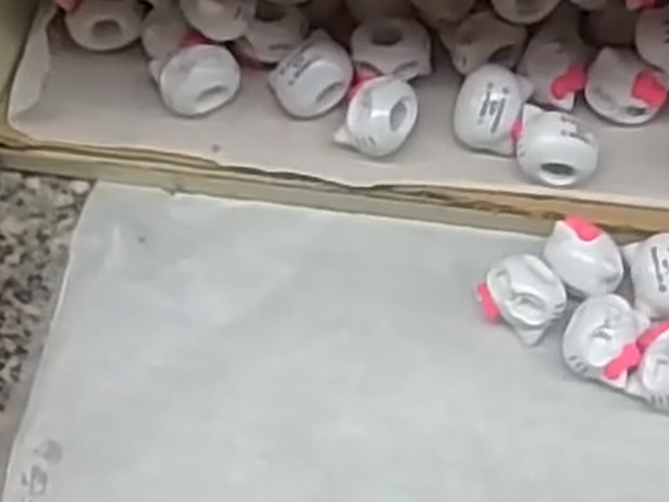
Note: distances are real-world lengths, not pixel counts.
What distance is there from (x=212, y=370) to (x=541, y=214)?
0.113 meters

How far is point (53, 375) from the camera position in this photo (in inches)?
12.96

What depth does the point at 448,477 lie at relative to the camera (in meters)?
0.304

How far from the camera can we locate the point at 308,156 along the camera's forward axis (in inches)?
13.45

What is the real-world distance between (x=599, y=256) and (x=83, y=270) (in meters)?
0.160

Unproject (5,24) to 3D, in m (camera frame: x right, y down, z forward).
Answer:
(-0.104, -0.072, 0.356)

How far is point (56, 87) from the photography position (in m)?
0.371

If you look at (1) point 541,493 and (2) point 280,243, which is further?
(2) point 280,243

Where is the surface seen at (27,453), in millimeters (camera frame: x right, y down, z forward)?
(-92, 61, 322)

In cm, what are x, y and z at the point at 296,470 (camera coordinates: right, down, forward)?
(-1.1, 6.5, 31.2)

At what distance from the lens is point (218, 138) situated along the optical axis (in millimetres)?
351

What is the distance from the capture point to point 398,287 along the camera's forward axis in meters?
0.337

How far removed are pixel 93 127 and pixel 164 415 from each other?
0.105 metres

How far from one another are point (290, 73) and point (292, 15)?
0.022 meters

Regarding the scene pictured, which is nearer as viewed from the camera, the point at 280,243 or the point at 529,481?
the point at 529,481

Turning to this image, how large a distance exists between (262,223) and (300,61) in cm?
5.4

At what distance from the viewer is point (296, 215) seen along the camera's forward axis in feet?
1.160

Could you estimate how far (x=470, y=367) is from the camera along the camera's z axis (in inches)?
12.64

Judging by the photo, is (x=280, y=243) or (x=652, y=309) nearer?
(x=652, y=309)

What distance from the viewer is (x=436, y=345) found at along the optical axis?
1.068ft

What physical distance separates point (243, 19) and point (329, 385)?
0.384 ft
